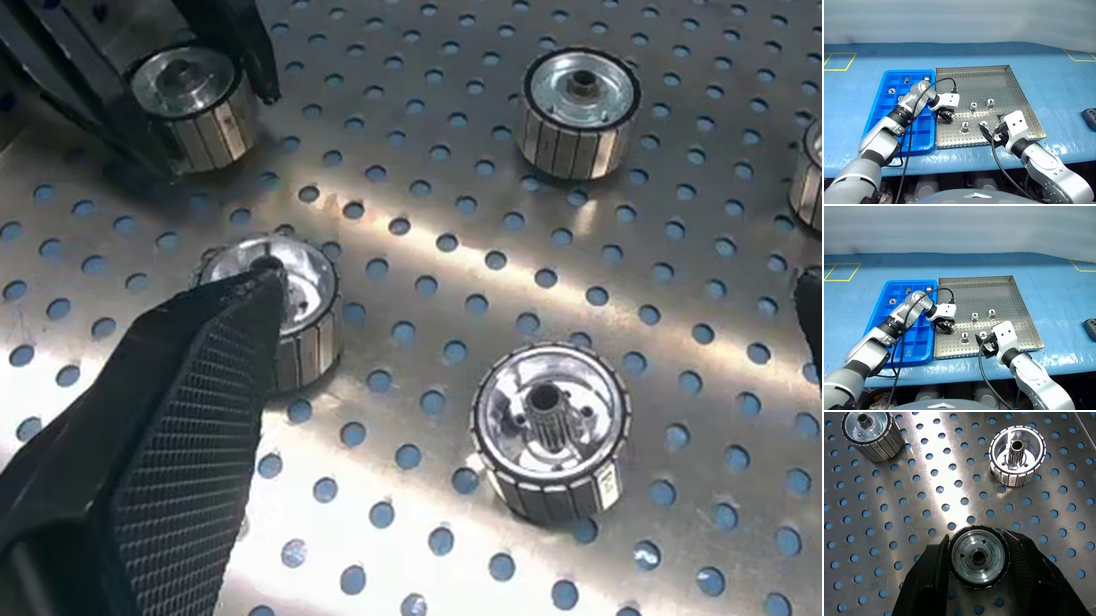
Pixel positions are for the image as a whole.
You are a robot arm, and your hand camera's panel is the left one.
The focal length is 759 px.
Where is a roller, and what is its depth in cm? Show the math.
Pixel: (549, 428)
Endpoints: (549, 345), (549, 526)
Apparent span = 526 - 345 = 181 px
Real span ≈ 4.5 cm
Distance from the camera = focal length · real span / apparent span = 759 · 4.5 / 181 = 18.9 cm
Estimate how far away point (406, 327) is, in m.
0.224
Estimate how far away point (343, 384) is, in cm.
21.3
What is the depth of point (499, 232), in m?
0.244
